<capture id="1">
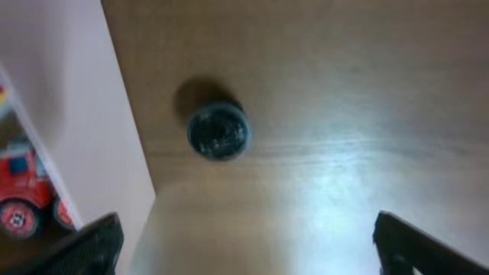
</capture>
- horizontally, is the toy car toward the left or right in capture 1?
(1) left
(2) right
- (1) left
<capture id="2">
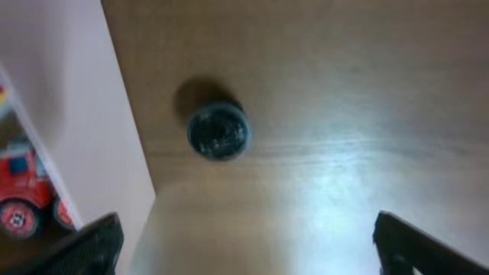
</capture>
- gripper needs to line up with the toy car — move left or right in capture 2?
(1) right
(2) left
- (2) left
